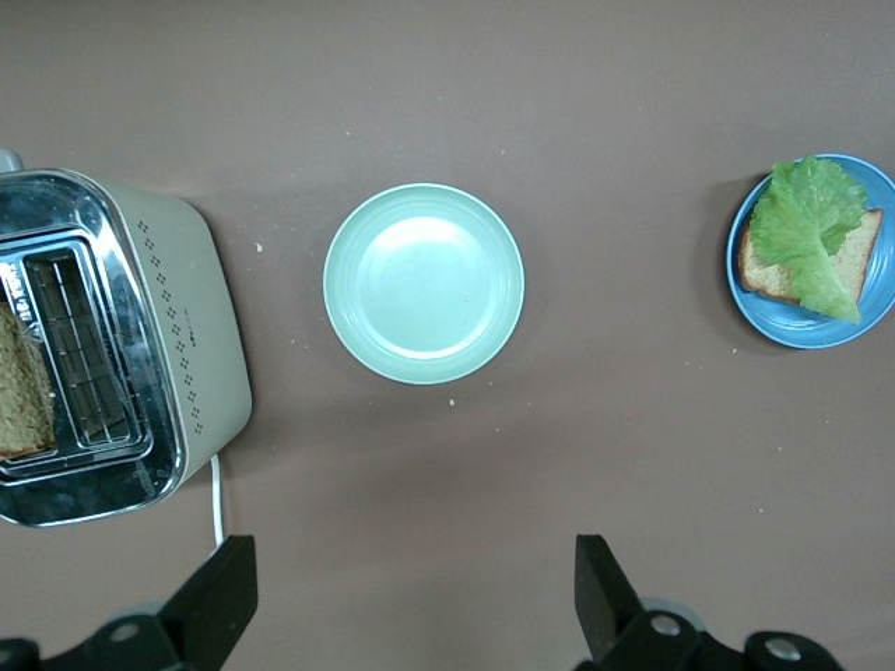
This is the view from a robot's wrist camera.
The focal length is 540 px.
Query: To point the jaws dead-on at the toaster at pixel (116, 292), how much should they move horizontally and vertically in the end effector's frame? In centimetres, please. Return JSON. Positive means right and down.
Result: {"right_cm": -22.1, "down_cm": -7.7}
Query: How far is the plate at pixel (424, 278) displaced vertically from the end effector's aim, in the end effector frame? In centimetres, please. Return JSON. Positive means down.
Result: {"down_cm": -9.2}
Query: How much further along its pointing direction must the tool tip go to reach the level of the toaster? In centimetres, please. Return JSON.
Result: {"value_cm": 21.3}
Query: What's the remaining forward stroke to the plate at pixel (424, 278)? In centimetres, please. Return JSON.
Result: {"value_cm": 39.9}
